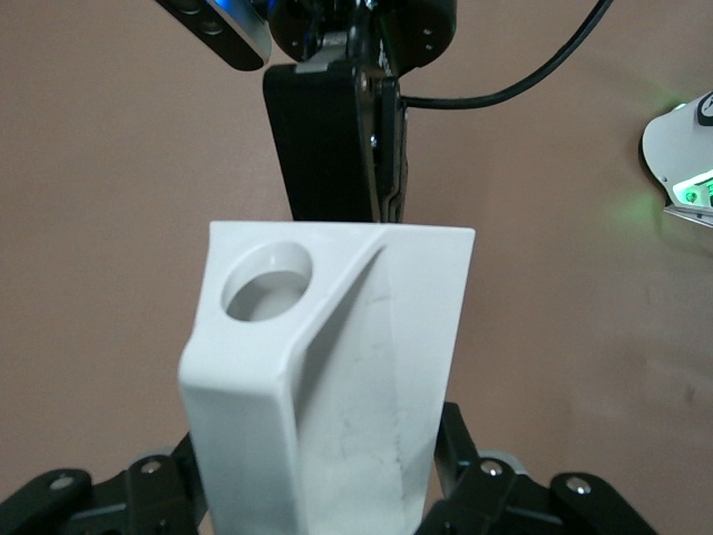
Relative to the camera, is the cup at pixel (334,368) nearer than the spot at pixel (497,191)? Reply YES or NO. YES
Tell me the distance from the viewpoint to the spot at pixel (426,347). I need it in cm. Close to 13.6 cm.
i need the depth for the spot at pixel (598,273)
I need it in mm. Maybe 613 mm.
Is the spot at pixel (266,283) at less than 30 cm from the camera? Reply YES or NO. YES
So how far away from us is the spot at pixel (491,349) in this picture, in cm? Looks like 55.2 cm.
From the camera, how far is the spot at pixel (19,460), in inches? 16.8 in or so.
